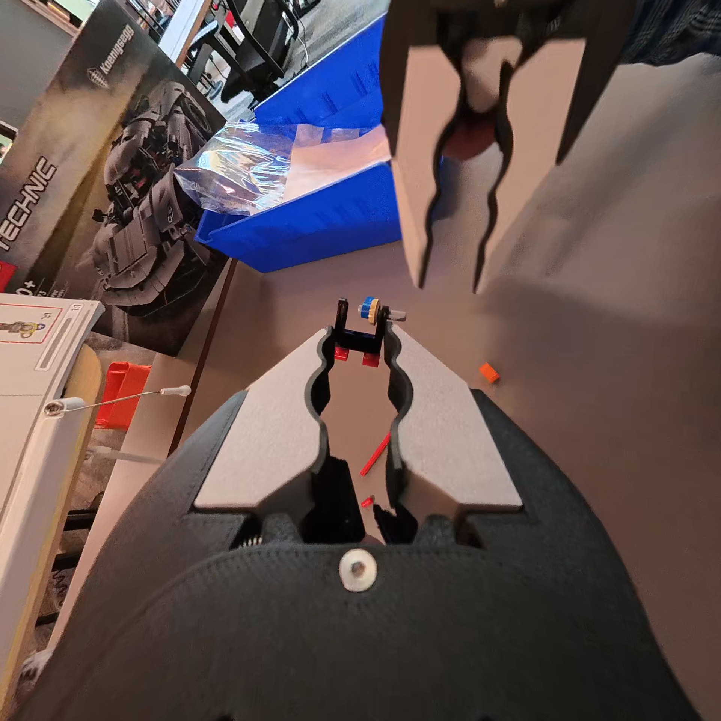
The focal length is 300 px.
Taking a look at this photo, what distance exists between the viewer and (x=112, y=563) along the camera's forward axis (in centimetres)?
5.4

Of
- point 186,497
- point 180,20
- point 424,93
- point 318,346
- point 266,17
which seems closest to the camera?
point 186,497

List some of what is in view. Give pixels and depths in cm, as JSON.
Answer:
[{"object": "instruction booklet", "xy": [35, 331], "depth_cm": 26.9}, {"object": "blue bin", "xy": [312, 226], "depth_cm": 33.3}, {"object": "red axle", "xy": [375, 454], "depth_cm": 26.8}, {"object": "small lego assembly", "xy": [356, 338], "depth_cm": 14.7}]

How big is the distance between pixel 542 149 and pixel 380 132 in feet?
1.054

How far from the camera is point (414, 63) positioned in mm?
134

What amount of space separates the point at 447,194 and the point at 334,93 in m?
0.210

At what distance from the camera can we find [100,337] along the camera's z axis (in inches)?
124.56

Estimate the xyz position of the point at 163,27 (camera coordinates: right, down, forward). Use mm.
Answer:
(-2120, -3576, 3249)

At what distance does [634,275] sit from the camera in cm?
21.4

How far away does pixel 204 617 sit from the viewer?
0.145 feet

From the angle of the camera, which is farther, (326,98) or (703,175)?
(326,98)

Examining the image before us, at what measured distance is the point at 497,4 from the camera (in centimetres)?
11.8

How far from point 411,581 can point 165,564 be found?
4.3cm

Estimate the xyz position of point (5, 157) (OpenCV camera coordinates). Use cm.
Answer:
(-39.2, -22.4, 33.4)

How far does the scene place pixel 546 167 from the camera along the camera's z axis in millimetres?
133

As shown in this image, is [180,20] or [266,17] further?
[180,20]

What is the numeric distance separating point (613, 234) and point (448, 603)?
0.288 m

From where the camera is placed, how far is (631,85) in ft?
0.846
